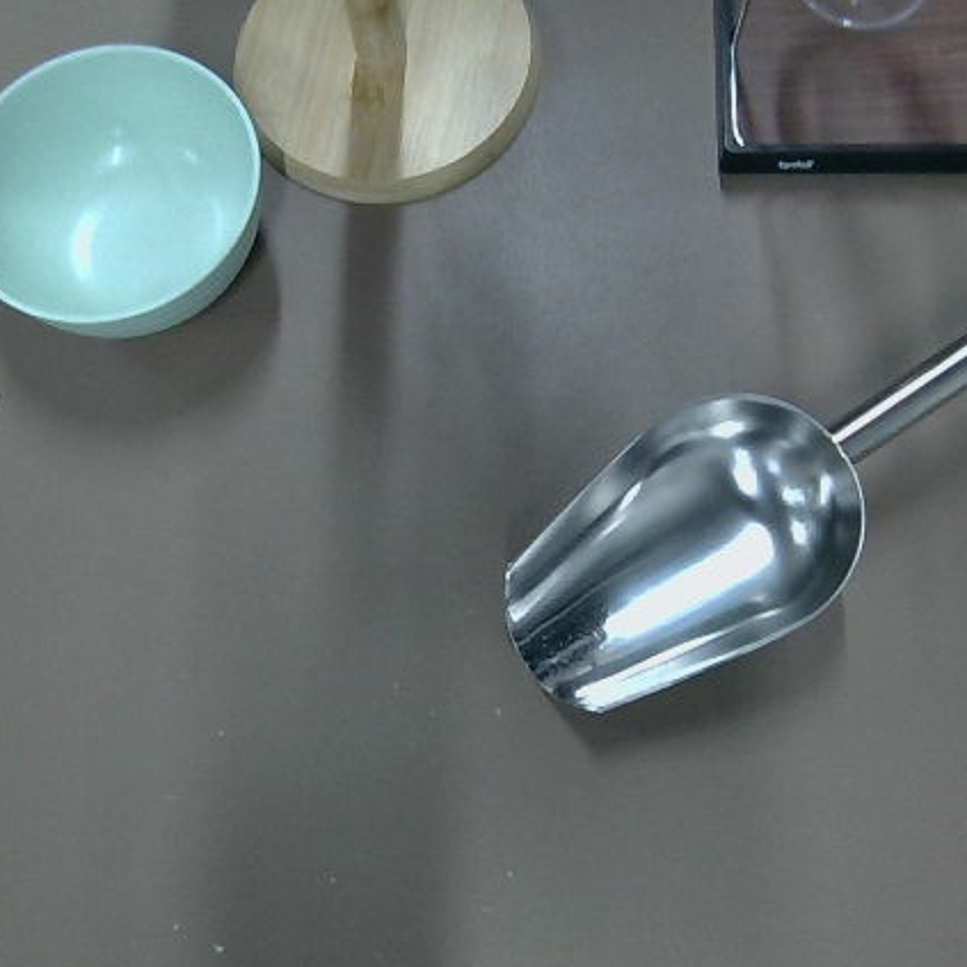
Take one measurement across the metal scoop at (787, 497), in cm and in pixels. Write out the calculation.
True span ~ 8.5 cm
Edges: (737, 396), (836, 595)
Span in pixels = sqrt((836 - 737)**2 + (595 - 396)**2) = 222 px
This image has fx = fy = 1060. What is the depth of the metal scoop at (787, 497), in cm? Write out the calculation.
Distance from the camera = focal length * true span / span in pixels = 1060 * 8.5 / 222 = 40.6 cm
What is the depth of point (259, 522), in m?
0.458
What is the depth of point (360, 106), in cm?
50.3
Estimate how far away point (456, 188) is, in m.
0.497
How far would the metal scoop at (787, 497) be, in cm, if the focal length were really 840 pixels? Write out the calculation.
Distance from the camera = focal length * true span / span in pixels = 840 * 8.5 / 222 = 32.2 cm
